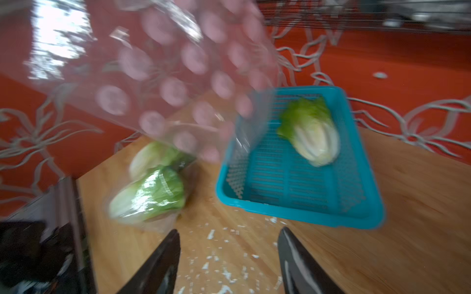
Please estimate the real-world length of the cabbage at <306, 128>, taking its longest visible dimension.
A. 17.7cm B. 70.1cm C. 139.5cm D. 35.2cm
A
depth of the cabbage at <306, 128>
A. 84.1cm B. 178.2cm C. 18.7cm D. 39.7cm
D
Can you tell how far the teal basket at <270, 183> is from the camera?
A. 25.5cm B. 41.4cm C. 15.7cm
B
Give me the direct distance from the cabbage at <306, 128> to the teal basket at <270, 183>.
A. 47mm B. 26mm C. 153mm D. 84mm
C
